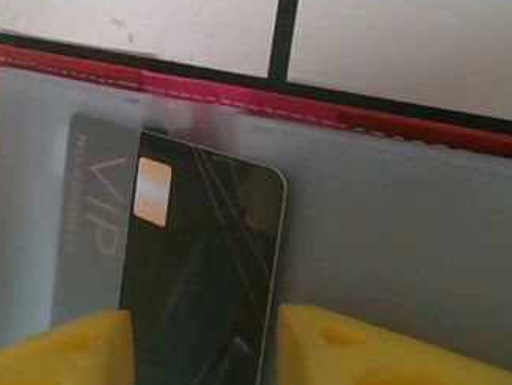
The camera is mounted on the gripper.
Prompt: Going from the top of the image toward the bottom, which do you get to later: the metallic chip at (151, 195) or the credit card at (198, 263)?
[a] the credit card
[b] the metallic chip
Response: a

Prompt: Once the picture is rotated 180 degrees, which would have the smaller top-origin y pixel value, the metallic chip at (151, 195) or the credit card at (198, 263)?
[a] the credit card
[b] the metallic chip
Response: a

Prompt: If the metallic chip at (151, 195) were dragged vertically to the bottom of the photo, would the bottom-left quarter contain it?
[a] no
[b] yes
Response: b

